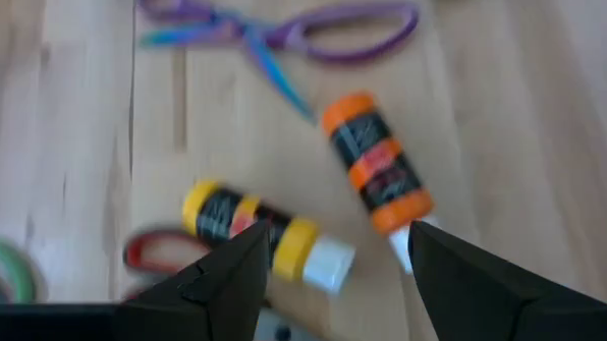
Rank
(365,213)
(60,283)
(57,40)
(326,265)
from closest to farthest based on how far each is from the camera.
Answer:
1. (326,265)
2. (365,213)
3. (60,283)
4. (57,40)

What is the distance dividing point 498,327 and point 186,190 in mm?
200

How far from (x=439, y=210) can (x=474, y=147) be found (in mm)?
43

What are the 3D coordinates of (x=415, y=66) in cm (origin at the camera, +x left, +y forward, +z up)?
(-7.2, 21.1, 6.7)

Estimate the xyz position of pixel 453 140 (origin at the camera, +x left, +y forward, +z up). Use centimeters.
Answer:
(-9.1, 19.6, 1.8)

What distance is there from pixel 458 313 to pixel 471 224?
12.3cm

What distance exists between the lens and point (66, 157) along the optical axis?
0.819 feet

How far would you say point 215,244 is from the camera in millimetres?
191

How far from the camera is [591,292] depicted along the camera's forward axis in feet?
0.55

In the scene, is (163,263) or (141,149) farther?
(141,149)

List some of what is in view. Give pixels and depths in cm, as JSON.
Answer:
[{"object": "yellow tube", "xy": [293, 248], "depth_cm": 17.2}]

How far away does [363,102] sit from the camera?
18.2cm

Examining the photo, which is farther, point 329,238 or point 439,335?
point 329,238

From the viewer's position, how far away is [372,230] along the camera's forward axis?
0.20 m

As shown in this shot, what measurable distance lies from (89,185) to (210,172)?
3.72 inches

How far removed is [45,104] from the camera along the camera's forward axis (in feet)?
0.87

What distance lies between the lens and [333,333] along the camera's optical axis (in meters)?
0.19

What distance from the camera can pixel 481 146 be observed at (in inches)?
7.59
